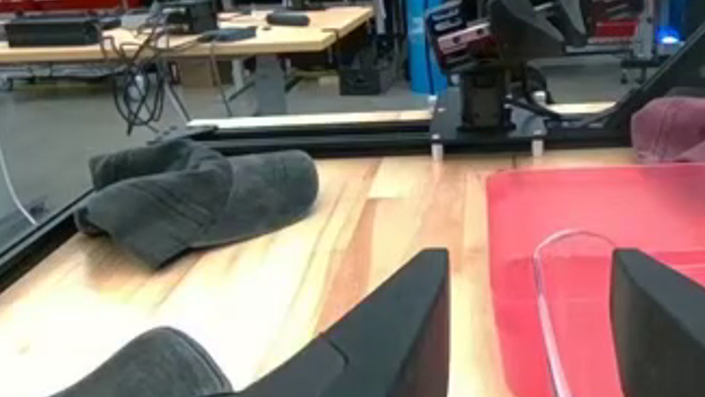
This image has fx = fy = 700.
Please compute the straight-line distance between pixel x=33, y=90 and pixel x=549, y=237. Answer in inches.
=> ~184.8 in
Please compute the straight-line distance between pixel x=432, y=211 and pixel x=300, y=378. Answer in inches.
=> ~22.7 in
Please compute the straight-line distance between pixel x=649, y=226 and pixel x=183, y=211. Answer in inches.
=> ~15.1 in
